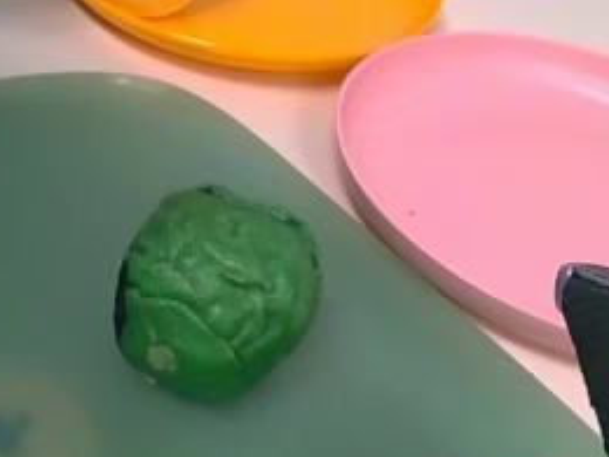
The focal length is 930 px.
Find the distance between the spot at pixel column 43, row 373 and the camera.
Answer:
10.3 inches.
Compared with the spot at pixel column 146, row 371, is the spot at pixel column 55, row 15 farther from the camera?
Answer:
yes
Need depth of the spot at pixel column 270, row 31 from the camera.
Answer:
17.3 inches, roughly.
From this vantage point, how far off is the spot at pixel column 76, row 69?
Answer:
It's 15.1 inches away.
